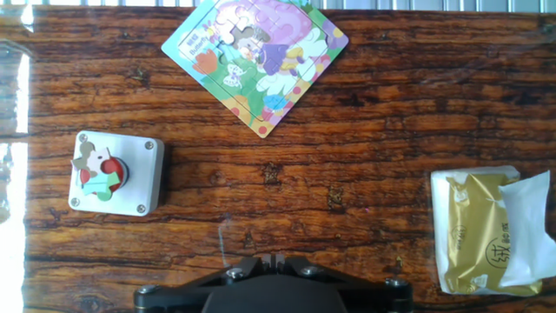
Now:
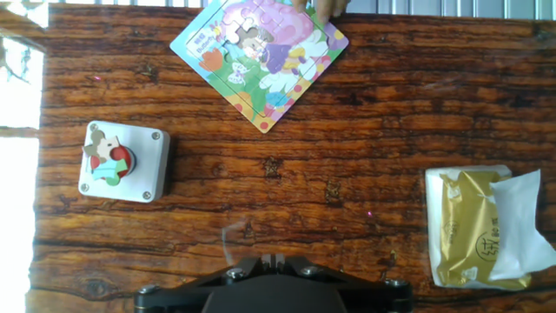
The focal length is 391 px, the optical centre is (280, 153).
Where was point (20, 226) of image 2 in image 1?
[8, 241]
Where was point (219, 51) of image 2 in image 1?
[213, 53]
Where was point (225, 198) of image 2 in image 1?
[223, 207]
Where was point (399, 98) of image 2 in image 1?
[401, 98]
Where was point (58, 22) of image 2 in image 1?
[43, 25]
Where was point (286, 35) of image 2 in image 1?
[283, 34]
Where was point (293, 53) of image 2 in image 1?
[290, 53]
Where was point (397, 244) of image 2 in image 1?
[403, 251]
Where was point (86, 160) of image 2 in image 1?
[76, 174]
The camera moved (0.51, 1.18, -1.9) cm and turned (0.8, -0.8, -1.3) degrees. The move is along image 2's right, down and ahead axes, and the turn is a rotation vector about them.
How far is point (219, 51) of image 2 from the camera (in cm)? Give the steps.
In image 1: (213, 53)
Lens distortion: small
With the camera's turn undone = (213, 53) rotated by (-0.8, 0.8, 1.3) degrees = (221, 58)
Parallax in y = 58 - 51 = 7 px, too small to triangulate
Estimated depth ≈ 44.9 cm
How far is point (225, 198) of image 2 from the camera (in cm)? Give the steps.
In image 1: (223, 207)
Lens distortion: small
With the camera's turn undone = (223, 207) rotated by (-0.8, 0.8, 1.3) degrees = (227, 211)
Parallax in y = 211 - 198 = 13 px
Pixels from centre = 211 - 153 = 58 px
Depth = (focal length * move down - pixels from centre * move ahead) / parallax = (391 * 1.18 - 58 * (-1.9)) / 13 = (461.38 - (-110.2)) / 13 = 571.58 / 13 = 44.0 cm
